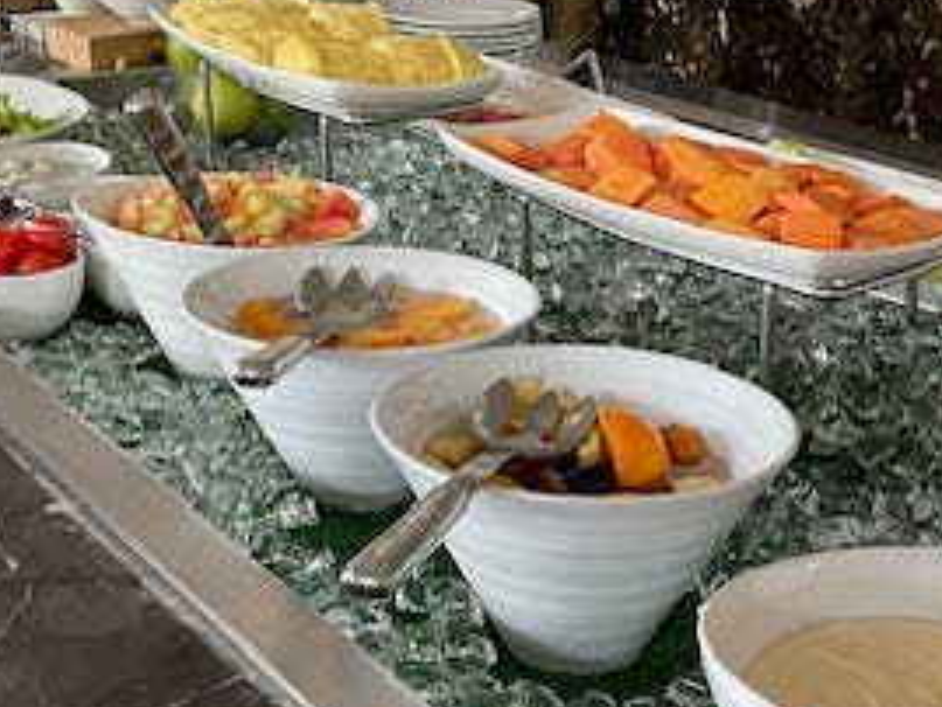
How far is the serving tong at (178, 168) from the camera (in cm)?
121.6
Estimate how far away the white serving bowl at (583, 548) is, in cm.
80.5
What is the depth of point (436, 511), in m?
0.81
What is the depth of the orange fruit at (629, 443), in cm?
83.0
